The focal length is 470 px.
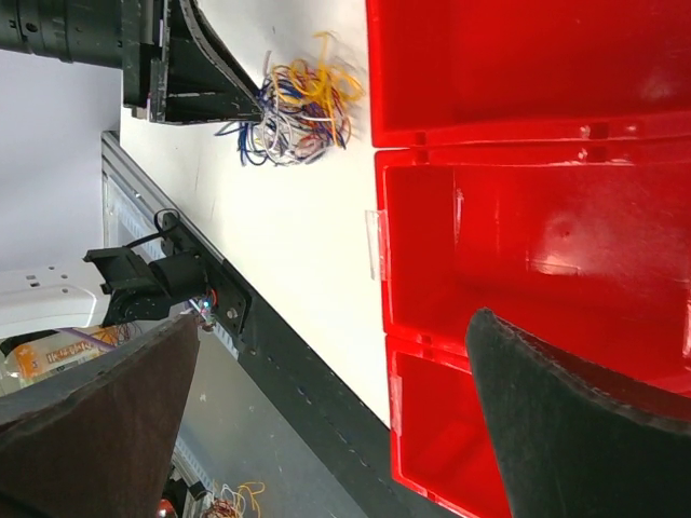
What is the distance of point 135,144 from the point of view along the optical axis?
66.7 centimetres

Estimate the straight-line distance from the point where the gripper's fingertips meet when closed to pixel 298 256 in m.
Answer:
0.33

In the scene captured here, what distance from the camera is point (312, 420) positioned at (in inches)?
21.28

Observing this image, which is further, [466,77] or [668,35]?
[466,77]

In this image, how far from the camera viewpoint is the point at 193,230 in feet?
2.02

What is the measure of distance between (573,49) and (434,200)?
4.56 inches

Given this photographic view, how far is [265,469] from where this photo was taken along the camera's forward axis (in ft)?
2.16

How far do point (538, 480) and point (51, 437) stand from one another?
9.3 cm

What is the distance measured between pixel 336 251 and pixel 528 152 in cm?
24.4

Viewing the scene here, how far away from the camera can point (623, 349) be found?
0.815ft

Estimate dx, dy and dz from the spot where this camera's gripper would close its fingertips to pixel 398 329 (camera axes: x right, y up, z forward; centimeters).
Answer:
(3.8, -2.6, 15.2)

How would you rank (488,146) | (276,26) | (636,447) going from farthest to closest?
(276,26), (488,146), (636,447)

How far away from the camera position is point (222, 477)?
0.77m

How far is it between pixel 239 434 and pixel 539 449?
0.66 m

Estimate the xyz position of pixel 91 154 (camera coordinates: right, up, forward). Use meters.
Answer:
(-0.416, 0.170, 0.750)

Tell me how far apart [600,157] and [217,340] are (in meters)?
0.56

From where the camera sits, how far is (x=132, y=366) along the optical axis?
3.93 inches

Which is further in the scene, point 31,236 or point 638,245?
point 31,236

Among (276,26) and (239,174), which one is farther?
(239,174)

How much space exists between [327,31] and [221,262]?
0.32 m

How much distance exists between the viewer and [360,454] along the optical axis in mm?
497

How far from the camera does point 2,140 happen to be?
645 mm

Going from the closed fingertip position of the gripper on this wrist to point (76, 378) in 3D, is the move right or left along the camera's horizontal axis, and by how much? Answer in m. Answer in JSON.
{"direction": "left", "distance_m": 0.049}

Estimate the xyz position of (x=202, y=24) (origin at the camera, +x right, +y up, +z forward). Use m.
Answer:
(-0.100, 0.163, 0.321)

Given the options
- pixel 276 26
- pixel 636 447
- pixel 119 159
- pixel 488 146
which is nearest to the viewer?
pixel 636 447

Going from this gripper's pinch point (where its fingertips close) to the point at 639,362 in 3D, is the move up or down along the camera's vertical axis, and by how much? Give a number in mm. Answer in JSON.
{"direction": "down", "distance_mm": 33}

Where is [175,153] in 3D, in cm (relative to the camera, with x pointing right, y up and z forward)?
(-21.9, 13.5, 59.3)
